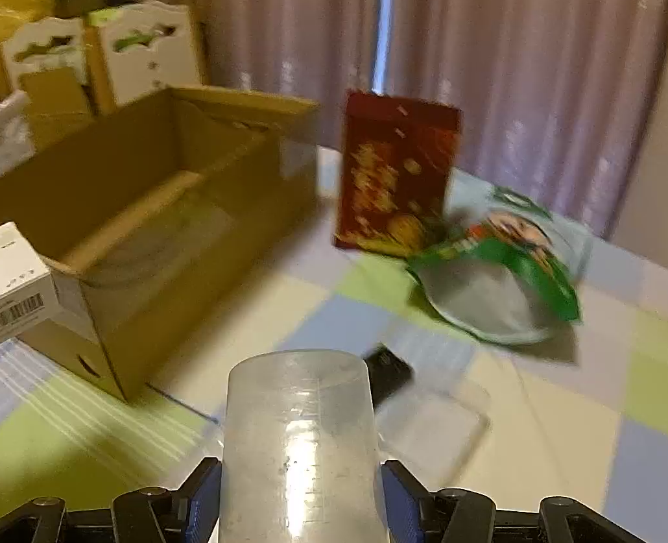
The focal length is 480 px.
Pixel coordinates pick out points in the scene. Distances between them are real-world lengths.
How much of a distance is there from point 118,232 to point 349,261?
0.863 ft

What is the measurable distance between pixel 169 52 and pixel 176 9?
130mm

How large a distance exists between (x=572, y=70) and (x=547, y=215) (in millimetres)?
882

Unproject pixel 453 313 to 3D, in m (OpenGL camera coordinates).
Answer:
(0.105, -0.034, -0.415)

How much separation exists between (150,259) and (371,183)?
0.22 m

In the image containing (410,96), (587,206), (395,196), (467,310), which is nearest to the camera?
(467,310)

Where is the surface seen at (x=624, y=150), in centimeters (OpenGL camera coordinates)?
(81.4, 37.2, -116.7)

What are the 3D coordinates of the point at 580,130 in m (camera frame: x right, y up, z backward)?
(0.703, 0.428, -1.229)

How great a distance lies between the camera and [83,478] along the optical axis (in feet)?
0.91

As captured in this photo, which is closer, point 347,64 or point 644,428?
point 644,428

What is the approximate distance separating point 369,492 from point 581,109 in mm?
1394

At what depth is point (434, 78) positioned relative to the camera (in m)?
1.39

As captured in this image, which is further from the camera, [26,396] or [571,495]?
[26,396]

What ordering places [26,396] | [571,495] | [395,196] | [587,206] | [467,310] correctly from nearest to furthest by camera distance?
[571,495] → [26,396] → [467,310] → [395,196] → [587,206]

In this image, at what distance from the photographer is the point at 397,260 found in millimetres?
490

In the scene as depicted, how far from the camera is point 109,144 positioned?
0.49 meters

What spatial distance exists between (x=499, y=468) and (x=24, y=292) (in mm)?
312

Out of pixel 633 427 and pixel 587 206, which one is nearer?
pixel 633 427

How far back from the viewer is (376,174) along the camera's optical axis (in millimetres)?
441

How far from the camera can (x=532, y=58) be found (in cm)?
120.5

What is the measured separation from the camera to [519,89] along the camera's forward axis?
4.187 ft

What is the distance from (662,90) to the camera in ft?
3.16

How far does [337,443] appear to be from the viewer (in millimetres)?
111
